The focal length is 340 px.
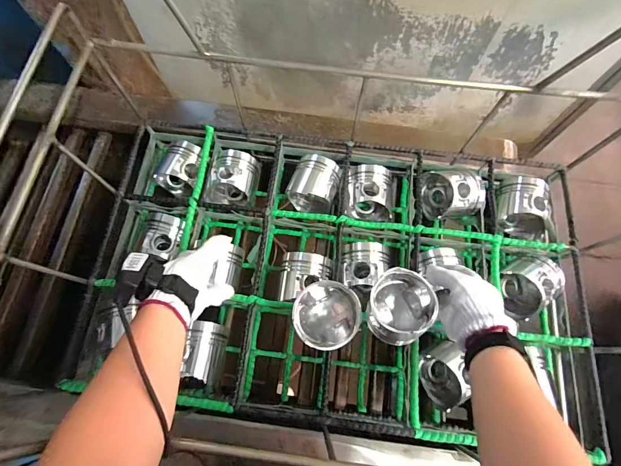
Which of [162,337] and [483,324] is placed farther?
[483,324]

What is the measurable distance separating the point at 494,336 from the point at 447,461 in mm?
268

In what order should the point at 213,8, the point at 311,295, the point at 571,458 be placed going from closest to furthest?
the point at 571,458 → the point at 311,295 → the point at 213,8

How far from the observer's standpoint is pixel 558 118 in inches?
50.40

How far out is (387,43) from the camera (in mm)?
1066

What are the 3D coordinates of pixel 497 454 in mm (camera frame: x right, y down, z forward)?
(170, 202, 307)

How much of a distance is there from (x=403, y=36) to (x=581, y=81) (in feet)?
2.029

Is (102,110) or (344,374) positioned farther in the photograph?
(102,110)

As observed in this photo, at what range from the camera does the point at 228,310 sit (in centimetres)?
61.7

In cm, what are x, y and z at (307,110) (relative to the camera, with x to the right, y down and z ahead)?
(-1.2, -48.9, 135.8)

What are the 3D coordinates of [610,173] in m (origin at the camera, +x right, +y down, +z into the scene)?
(1.341, -0.266, 1.533)

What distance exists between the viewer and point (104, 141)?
2.458 ft

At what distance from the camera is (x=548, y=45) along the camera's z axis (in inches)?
39.65

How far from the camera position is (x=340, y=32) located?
3.459ft

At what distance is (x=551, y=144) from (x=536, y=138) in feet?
0.203

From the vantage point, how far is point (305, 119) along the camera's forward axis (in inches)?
27.86

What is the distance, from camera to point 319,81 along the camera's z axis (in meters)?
1.252

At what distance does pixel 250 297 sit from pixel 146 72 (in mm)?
736

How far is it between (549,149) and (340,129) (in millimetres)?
1143

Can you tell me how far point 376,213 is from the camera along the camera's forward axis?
0.668 m

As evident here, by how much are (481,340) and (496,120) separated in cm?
120.2

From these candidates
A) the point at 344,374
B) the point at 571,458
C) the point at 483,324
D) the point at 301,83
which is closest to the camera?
the point at 571,458

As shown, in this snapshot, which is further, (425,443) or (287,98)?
(287,98)
